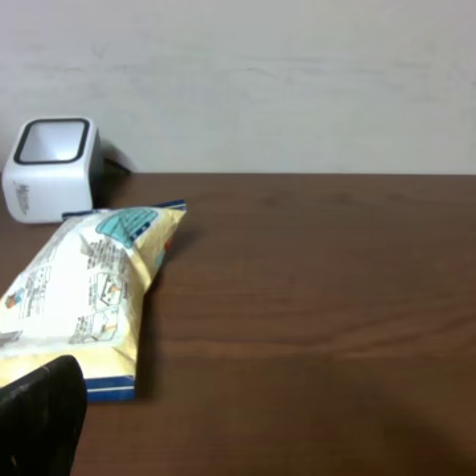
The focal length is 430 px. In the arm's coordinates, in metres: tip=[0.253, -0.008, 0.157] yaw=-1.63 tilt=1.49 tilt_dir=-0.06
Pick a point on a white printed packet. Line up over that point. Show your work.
White printed packet: pixel (66, 311)
Spot straight below the gripper: below the picture
Error right in the picture ≈ -0.163 m
Error up in the picture ≈ 0.171 m
Picture right, in the arm's axes = (cos(yaw), sin(yaw)) = (cos(-1.63), sin(-1.63)) = (-0.059, -0.998)
Picture up, in the arm's axes = (-sin(yaw), cos(yaw)) = (0.998, -0.059)
Move = error right * picture right + error up * picture up = -0.163 * (-0.059, -0.998) + 0.171 * (0.998, -0.059) = (0.180, 0.153) m
New position = tip + move = (0.253, -0.008) + (0.180, 0.153) = (0.433, 0.145) m
Length of the move = sqrt(0.180^2 + 0.153^2) = 0.236 m
Lined up before moving (within 0.02 m)? 0.236 >= 0.02, so no
